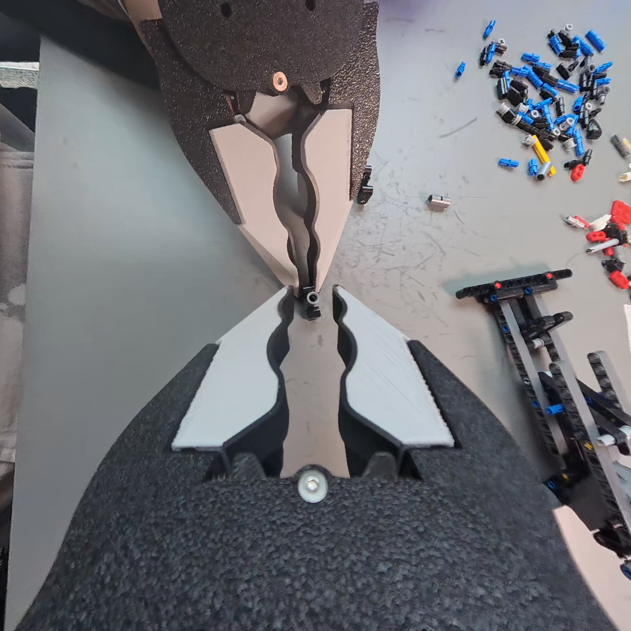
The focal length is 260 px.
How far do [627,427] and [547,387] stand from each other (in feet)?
0.13

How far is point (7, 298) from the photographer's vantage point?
0.16 m

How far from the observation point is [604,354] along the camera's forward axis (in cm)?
17.7

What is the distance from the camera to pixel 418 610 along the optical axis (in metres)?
0.04

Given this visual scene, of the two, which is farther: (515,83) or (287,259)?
(515,83)

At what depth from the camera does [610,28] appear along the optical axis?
0.921 ft

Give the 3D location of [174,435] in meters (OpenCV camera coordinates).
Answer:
(-0.034, 0.029, 0.065)

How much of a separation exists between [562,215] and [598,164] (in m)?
0.07

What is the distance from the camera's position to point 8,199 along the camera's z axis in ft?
0.54

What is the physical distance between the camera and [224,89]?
0.11 m

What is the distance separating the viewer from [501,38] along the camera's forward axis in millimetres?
247

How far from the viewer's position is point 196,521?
0.154 feet

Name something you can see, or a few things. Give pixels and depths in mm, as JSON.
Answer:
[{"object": "tabletop", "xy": [403, 245], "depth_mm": 207}, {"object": "small black connector", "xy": [312, 310], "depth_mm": 174}]

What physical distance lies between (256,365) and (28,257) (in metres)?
0.19

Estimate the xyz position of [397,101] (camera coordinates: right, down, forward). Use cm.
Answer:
(6.9, -18.1, 22.3)

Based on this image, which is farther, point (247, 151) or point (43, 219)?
point (43, 219)

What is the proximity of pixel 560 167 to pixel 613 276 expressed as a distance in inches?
4.27

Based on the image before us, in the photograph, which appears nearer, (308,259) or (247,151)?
(247,151)
